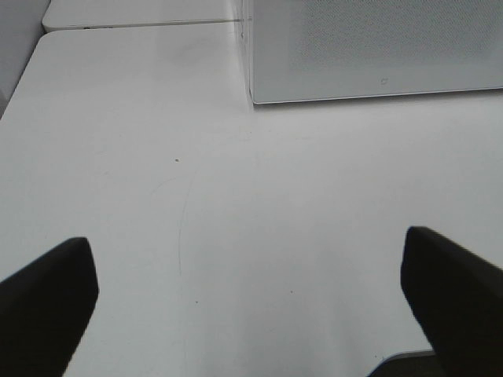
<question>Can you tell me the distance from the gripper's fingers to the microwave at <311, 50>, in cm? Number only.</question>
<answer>41.0</answer>
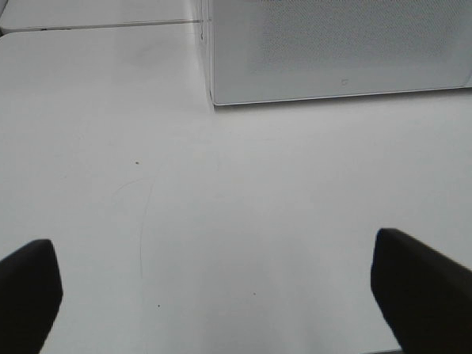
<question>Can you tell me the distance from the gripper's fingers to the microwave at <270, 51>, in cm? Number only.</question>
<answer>40.2</answer>
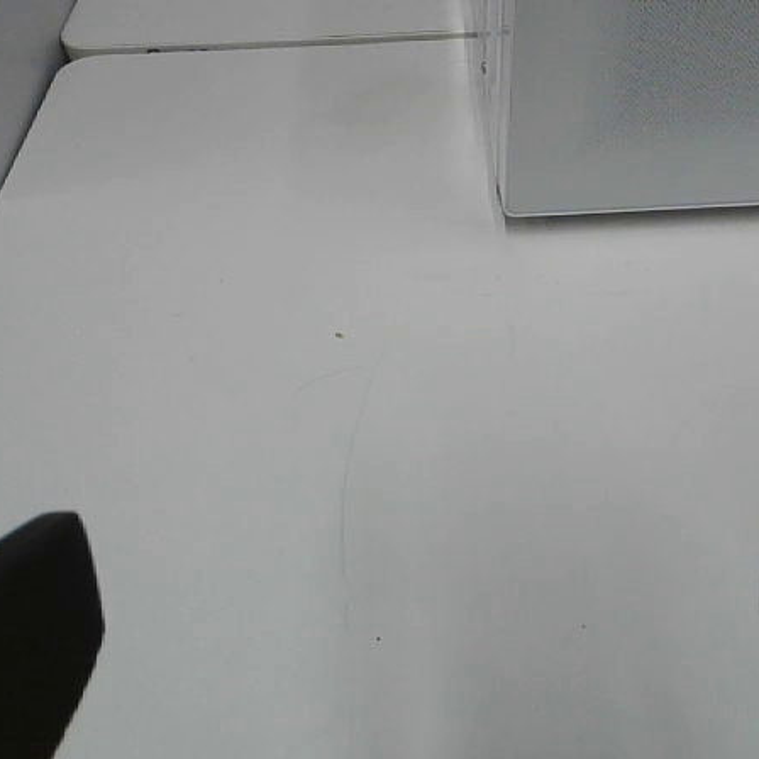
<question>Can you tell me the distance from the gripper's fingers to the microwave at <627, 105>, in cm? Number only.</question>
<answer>41.8</answer>
